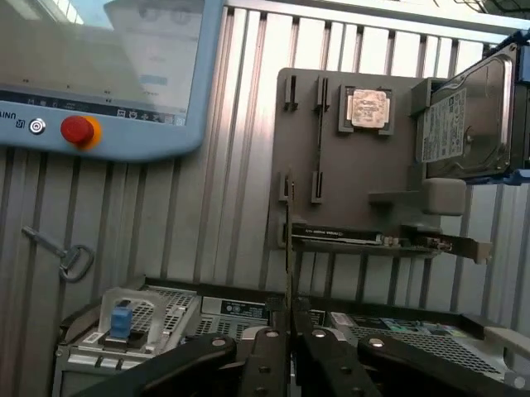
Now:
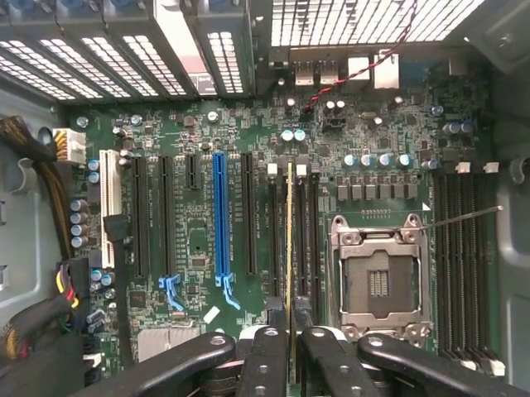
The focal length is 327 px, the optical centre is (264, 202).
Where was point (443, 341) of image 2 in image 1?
out of view
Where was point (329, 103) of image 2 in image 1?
hidden
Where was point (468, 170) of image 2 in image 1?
out of view
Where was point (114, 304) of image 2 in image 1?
out of view
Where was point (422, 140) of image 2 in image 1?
hidden
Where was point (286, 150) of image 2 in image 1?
hidden
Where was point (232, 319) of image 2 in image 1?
out of view
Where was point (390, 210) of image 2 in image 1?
out of view
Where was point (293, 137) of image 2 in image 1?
hidden
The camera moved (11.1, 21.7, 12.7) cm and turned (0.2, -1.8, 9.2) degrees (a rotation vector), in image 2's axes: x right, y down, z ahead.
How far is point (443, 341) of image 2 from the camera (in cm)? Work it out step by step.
Same point in image 1: out of view, so can't triangulate
Estimated depth ≈ 24.2 cm
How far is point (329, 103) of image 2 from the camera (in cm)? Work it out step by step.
Same point in image 1: hidden, so can't triangulate
Estimated depth ≈ 23.5 cm
